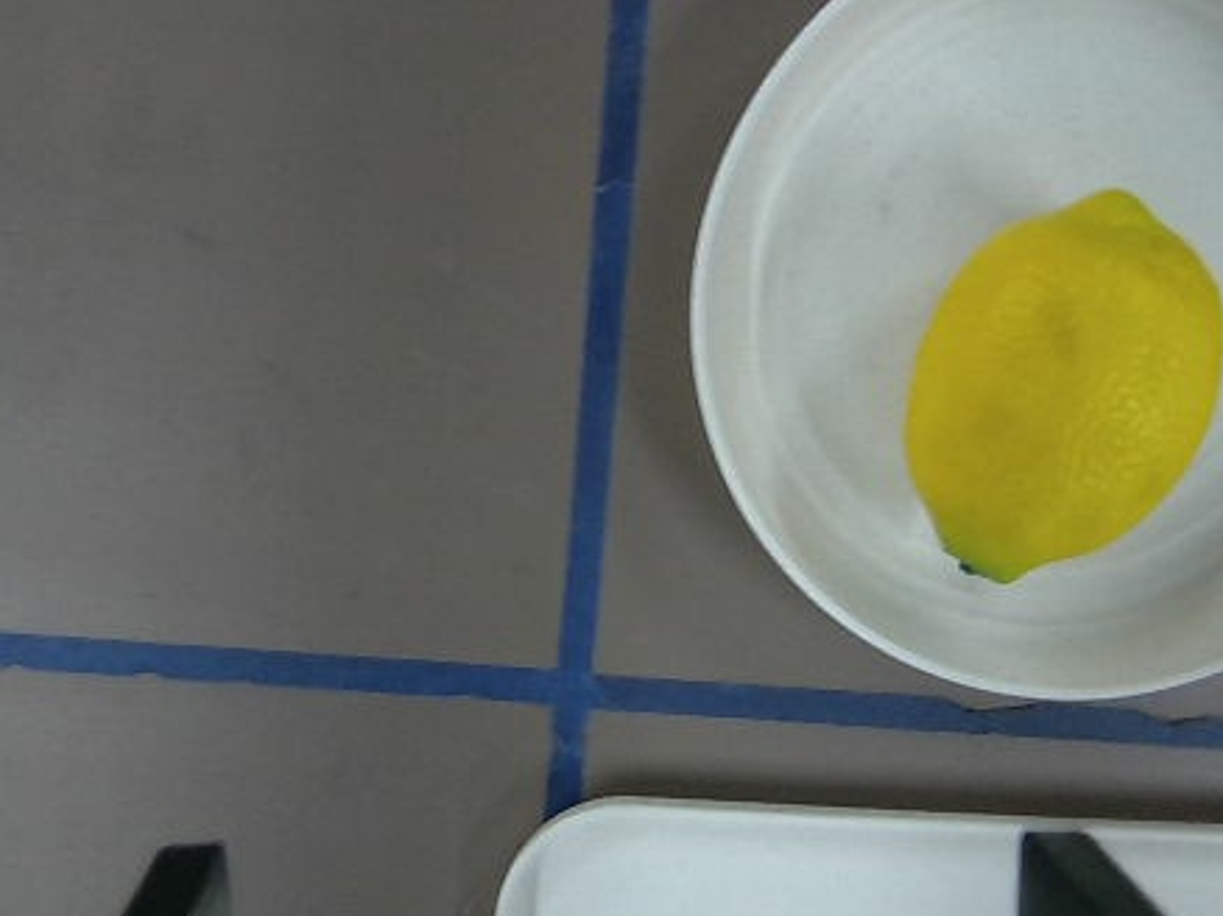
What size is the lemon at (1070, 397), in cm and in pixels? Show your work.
True span ~ 7.4 cm
Edge pixels: (1007, 230), (1122, 533)
Span in pixels = sqrt((1122 - 1007)**2 + (533 - 230)**2) = 324 px
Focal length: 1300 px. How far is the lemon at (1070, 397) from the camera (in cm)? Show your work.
Distance from the camera = focal length * true span / span in pixels = 1300 * 7.4 / 324 = 29.7 cm
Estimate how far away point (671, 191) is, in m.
0.340
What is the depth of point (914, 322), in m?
0.341
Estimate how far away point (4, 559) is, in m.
0.353
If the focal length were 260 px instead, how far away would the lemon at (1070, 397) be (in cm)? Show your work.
Distance from the camera = focal length * true span / span in pixels = 260 * 7.4 / 324 = 5.9 cm
